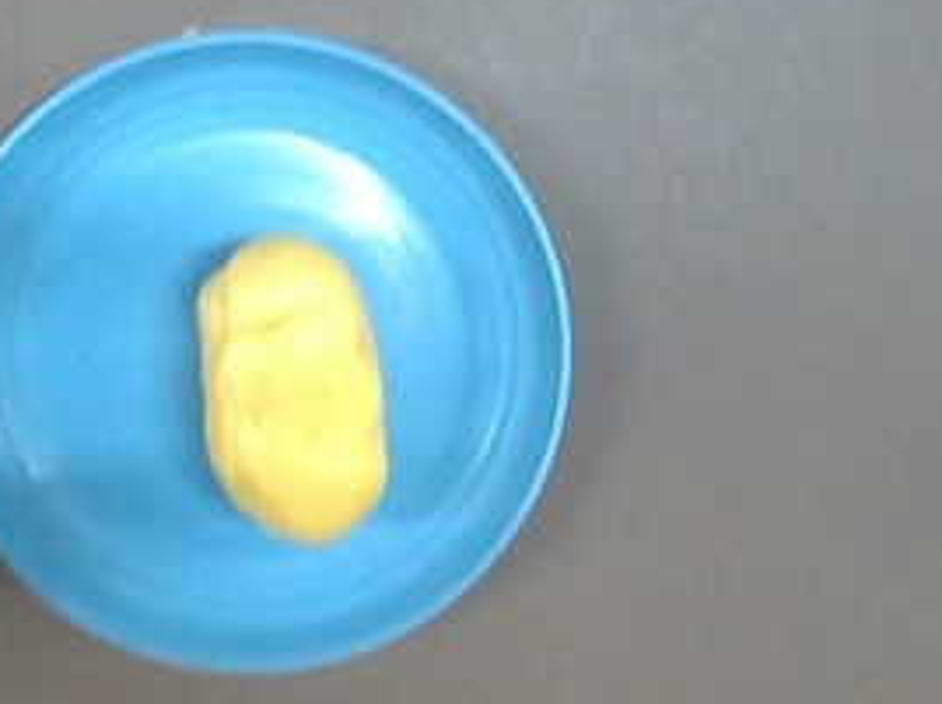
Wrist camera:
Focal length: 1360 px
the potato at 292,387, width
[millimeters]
51

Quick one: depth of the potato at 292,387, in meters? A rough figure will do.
0.38

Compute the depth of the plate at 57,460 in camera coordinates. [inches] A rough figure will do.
17

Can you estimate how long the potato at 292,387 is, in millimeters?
90

